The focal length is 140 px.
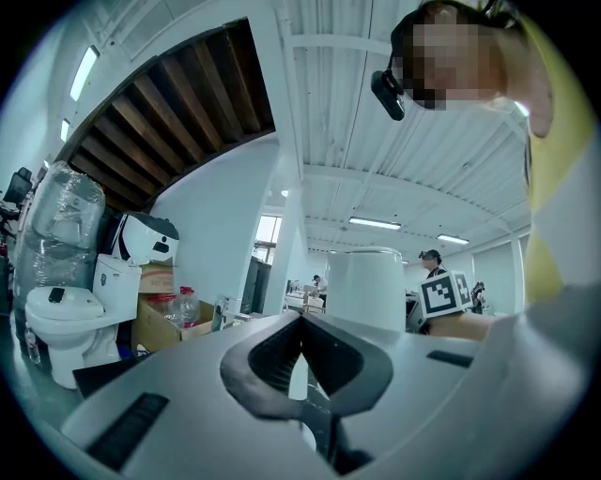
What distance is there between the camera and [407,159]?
5.252 feet

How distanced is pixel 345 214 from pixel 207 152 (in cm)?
314.2

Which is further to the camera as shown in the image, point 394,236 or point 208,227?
point 394,236

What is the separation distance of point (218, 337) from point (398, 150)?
2.405 meters

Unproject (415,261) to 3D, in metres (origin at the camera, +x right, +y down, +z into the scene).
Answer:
(4.272, 0.737, 4.348)

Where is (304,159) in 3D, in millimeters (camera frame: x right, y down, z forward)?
(82, -1318, 2098)

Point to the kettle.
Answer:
(365, 285)

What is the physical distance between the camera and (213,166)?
1.574 metres

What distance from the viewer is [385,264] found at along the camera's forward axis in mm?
182

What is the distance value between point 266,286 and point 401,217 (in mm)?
3374

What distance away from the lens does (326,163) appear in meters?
2.092

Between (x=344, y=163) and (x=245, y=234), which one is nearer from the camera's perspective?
(x=245, y=234)

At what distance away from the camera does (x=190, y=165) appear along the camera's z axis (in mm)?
1424

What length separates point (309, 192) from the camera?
2.921 m

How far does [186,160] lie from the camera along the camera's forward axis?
4.500 ft

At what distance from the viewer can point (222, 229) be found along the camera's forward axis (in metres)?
1.290

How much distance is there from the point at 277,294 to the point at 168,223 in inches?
62.16

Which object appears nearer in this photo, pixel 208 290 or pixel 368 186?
pixel 208 290
